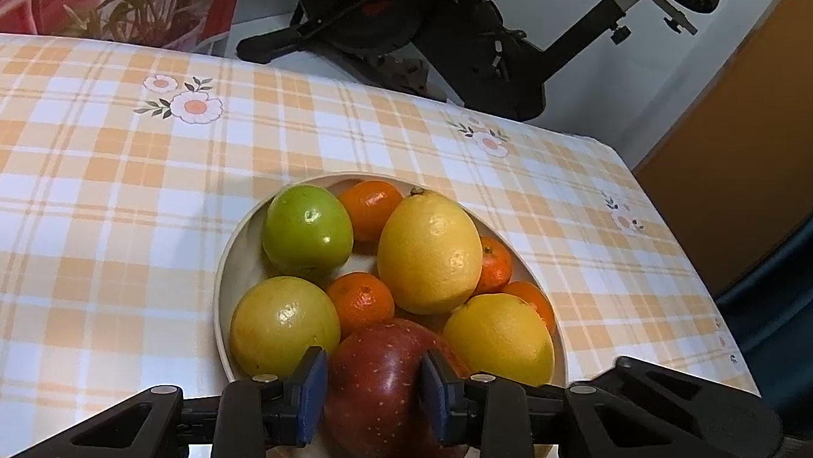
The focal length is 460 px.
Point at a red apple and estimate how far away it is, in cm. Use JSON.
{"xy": [372, 412], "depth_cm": 14.1}
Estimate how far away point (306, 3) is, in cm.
126.3
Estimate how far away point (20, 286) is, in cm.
17.5
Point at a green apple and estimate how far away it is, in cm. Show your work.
Location: (307, 234)
Opposite edges: (262, 230), (352, 230)
Span in pixels = 352 - 262 = 90 px
Actual span ≈ 4.3 cm
Depth = focal length * actual span / span in pixels = 460 * 4.3 / 90 = 22.0 cm
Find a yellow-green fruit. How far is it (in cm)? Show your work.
Location: (283, 317)
Opposite edges: (231, 353), (328, 297)
Span in pixels = sqrt((328 - 231)^2 + (353 - 297)^2) = 112 px
Actual span ≈ 4.5 cm
Depth = focal length * actual span / span in pixels = 460 * 4.5 / 112 = 18.5 cm
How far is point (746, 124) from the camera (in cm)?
57.4
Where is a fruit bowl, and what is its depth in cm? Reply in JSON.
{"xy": [242, 267], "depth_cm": 21.4}
